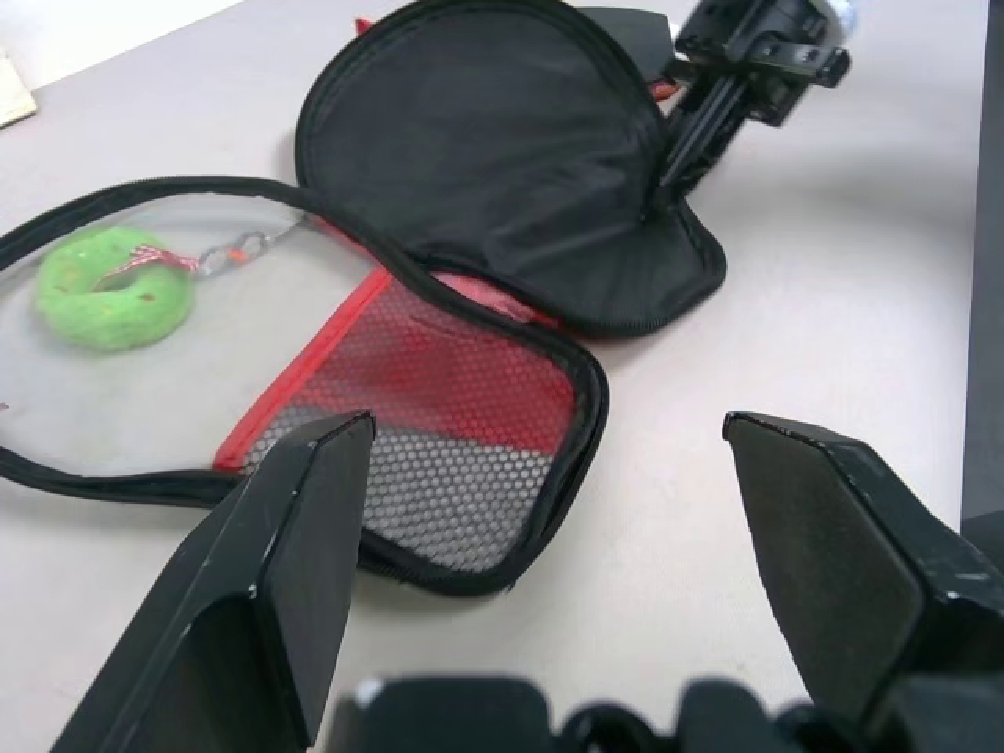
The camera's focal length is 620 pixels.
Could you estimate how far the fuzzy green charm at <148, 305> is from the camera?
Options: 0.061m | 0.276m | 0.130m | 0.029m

0.276m

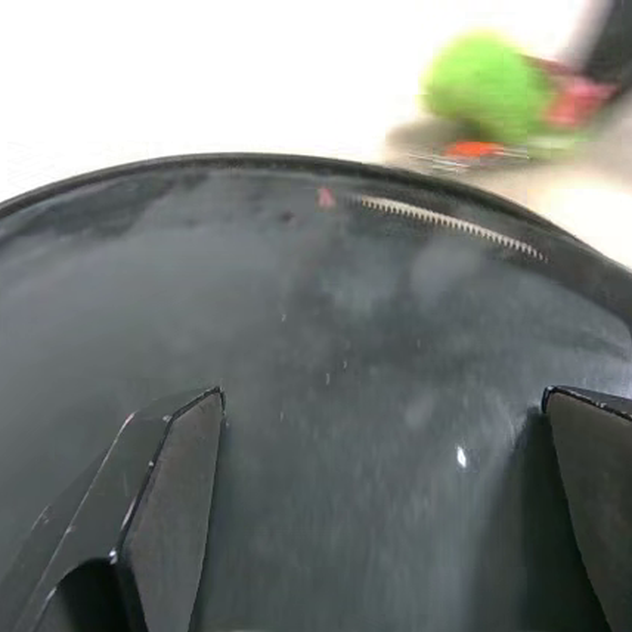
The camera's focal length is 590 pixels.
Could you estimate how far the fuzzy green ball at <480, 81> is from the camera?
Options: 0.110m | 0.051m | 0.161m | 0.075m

0.161m

